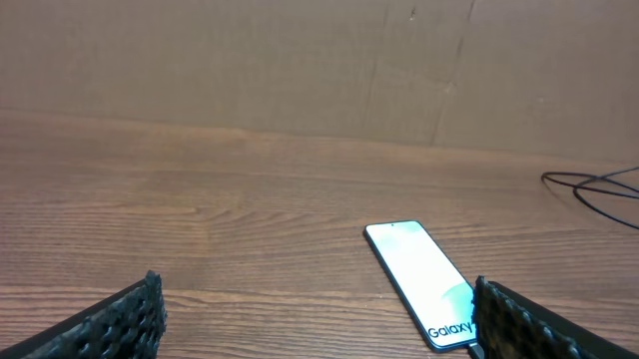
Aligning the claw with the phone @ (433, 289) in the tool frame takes 11 cm to the right and 16 cm down.
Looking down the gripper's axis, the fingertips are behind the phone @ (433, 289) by 16 cm.
